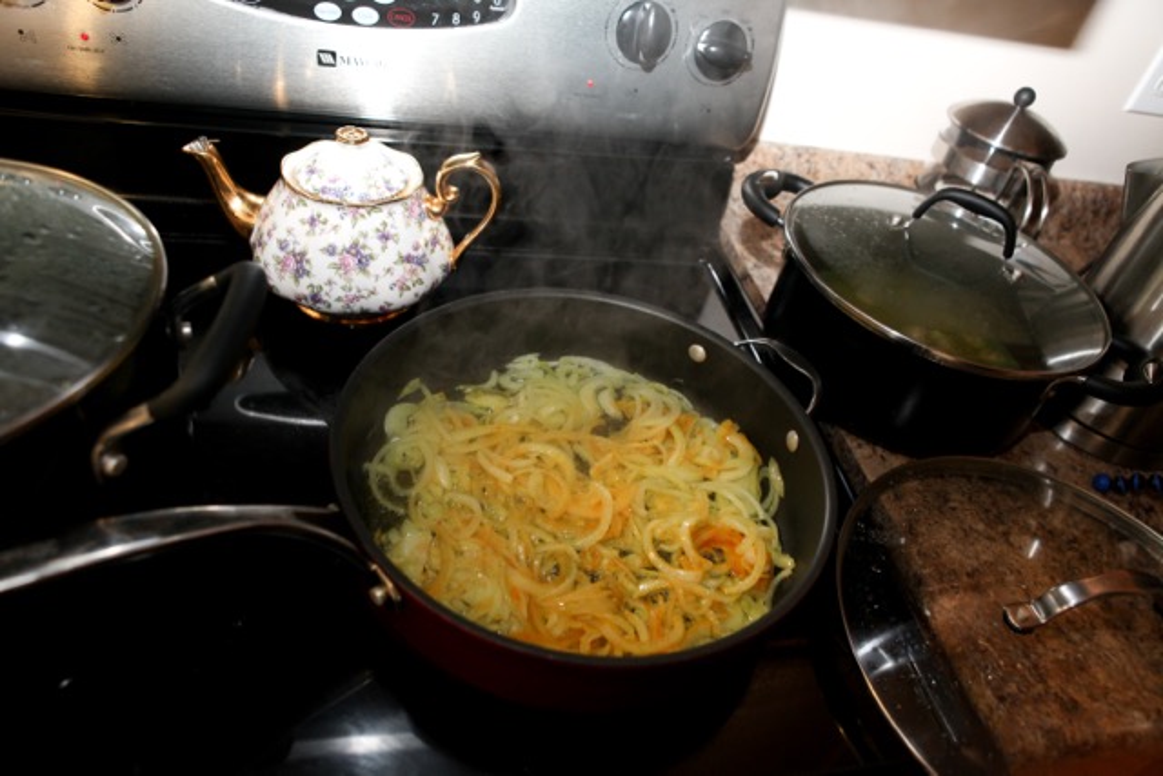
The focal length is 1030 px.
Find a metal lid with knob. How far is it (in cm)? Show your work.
Location: (1011, 128)
Edge pixels: (951, 108), (1065, 148)
Size in the image = sqrt((1065 - 951)**2 + (148 - 108)**2) = 121 px
True size ~ 10.4 cm
Depth = focal length * true size / size in the image = 1030 * 10.4 / 121 = 88.5 cm
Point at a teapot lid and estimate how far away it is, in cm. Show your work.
Location: (351, 171)
Edge pixels: (282, 166), (422, 175)
Size in the image = sqrt((422 - 282)**2 + (175 - 166)**2) = 140 px
True size ~ 9.5 cm
Depth = focal length * true size / size in the image = 1030 * 9.5 / 140 = 69.9 cm
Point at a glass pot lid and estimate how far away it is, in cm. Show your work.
Location: (945, 280)
Edge pixels: (789, 211), (1105, 346)
Size in the image = sqrt((1105 - 789)**2 + (346 - 211)**2) = 344 px
True size ~ 25.1 cm
Depth = focal length * true size / size in the image = 1030 * 25.1 / 344 = 75.2 cm
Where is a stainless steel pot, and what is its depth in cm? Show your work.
Location: (998, 157)
Edge pixels: (945, 128), (1053, 186)
Size in the image = sqrt((1053 - 945)**2 + (186 - 128)**2) = 123 px
True size ~ 10.6 cm
Depth = focal length * true size / size in the image = 1030 * 10.6 / 123 = 88.8 cm
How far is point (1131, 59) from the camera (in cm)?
95.5
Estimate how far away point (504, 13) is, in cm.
75.1
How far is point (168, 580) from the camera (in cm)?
58.5
